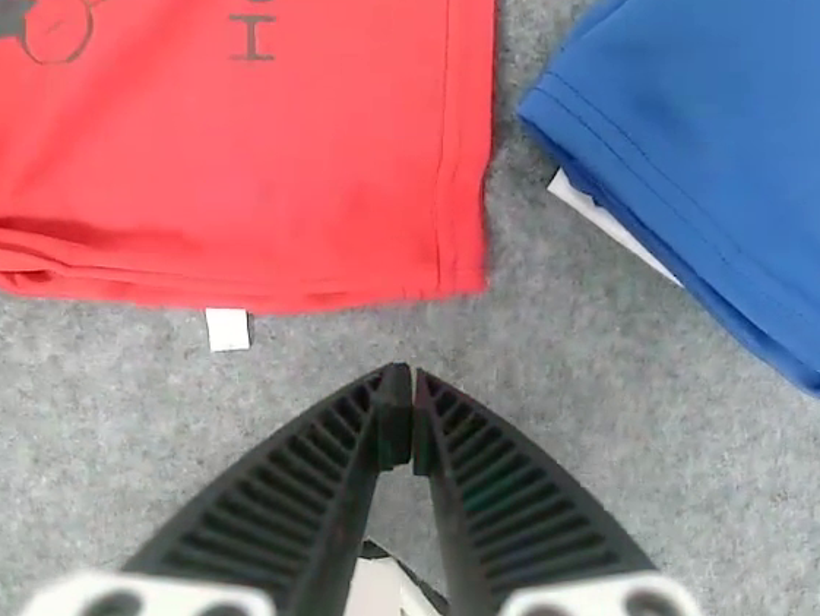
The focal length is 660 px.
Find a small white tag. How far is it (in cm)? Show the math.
Position in the image: (228, 328)
Endpoints: (208, 330), (252, 330)
Size in pixels = 252 - 208 = 44 px
Real size ~ 1.6 cm
Distance from the camera = focal length * real size / size in pixels = 660 * 1.6 / 44 = 24.0 cm
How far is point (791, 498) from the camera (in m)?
0.263
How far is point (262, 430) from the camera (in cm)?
24.8
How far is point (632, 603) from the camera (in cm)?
7.5
